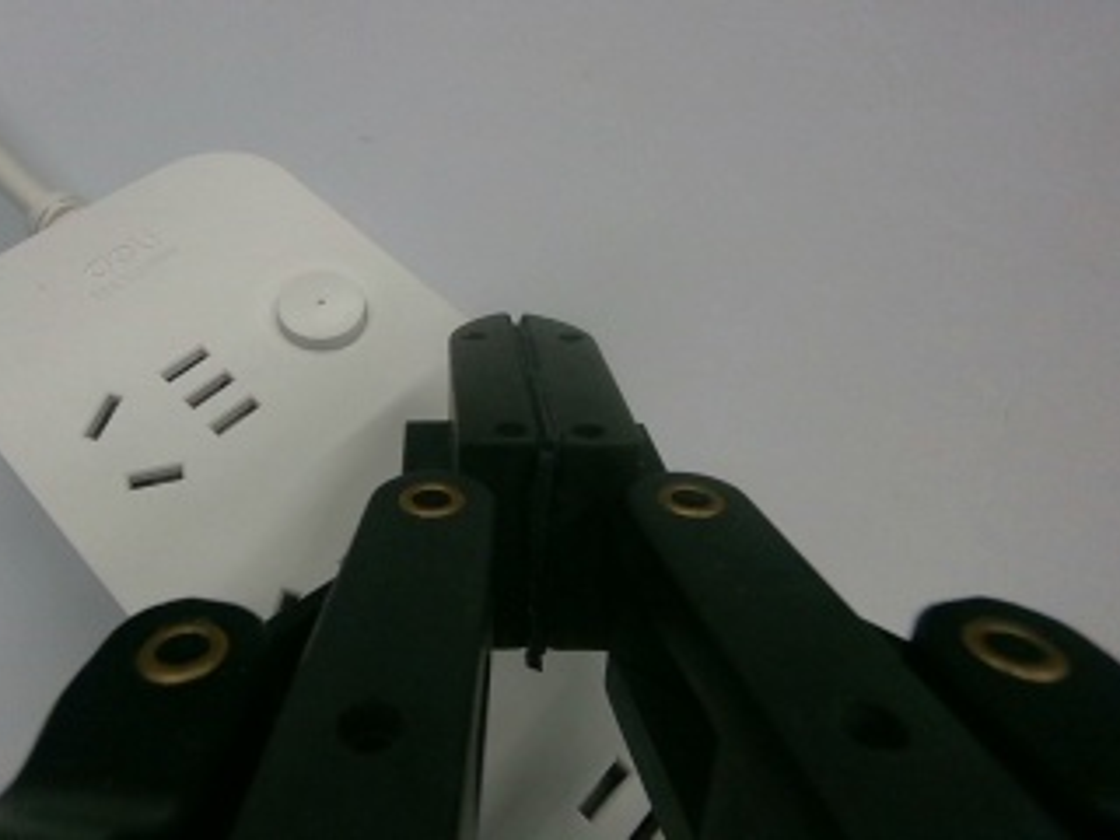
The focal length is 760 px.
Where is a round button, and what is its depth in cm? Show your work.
Position in the image: (320, 313)
Edges: (278, 311), (365, 311)
Span in the image = 365 - 278 = 87 px
True span ~ 1.4 cm
Depth = focal length * true span / span in the image = 760 * 1.4 / 87 = 12.2 cm
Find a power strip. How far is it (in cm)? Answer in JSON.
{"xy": [141, 278], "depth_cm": 12.6}
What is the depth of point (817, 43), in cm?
22.7
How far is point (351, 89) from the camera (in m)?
0.206
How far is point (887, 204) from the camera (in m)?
0.191
